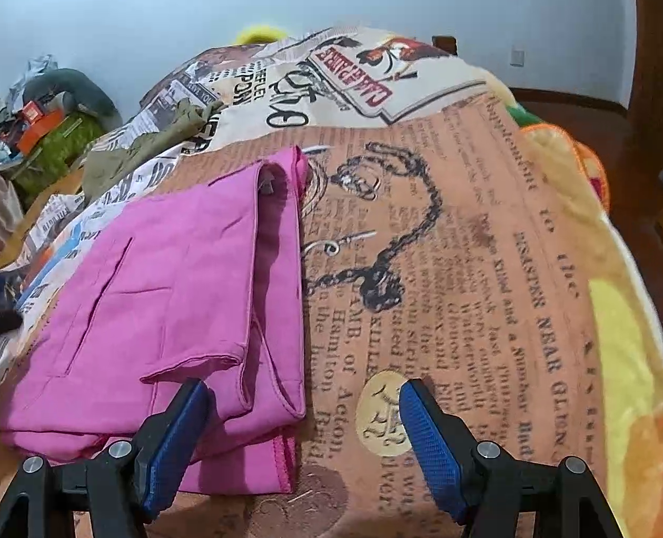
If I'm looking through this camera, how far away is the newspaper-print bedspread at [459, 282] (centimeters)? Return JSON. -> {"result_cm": 19.2}
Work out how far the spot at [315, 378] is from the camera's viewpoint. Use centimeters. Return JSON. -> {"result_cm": 14.3}
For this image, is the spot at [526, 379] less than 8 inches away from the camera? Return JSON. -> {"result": true}
